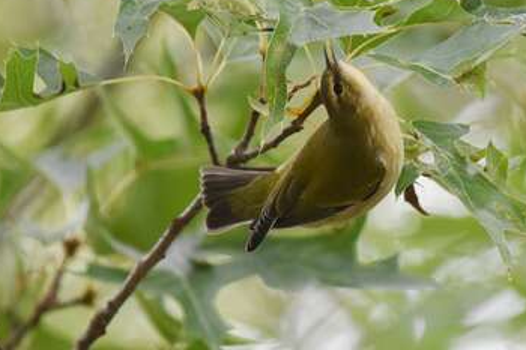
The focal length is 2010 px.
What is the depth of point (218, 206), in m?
0.894
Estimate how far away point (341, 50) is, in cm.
84.1
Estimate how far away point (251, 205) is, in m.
0.900
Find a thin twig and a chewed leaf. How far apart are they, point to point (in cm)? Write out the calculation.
Thin twig: at (280, 135), depth ~ 84.4 cm
Chewed leaf: at (481, 32), depth ~ 83.7 cm
Offset across the image ~ 9.4 cm
Depth offset = 84.4 - 83.7 = 0.7 cm
Straight-line distance = sqrt(offset across the image**2 + depth offset**2) = sqrt(9.4**2 + 0.7**2) = 9.4 cm
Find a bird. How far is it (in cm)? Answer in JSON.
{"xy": [316, 165], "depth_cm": 85.3}
